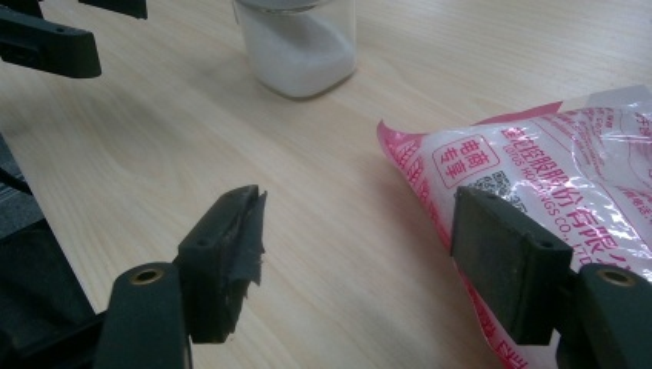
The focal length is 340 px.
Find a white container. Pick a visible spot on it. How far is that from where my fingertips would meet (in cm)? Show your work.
Where the fingertips would meet: at (351, 204), depth: about 11.2 cm
White container: at (297, 31), depth: about 21.6 cm
Forward = object depth - fingertip depth = 21.6 - 11.2 = 10.4 cm
Right of the fingertips: about -2.7 cm
Down from the fingertips: about -10.6 cm
Total distance = sqrt(forward^2 + right^2 + down^2) = sqrt(10.4^2 + (-2.7)^2 + (-10.6)^2) = 15.1 cm
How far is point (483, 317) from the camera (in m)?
0.119
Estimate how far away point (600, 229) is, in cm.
10.3
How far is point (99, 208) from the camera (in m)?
0.193
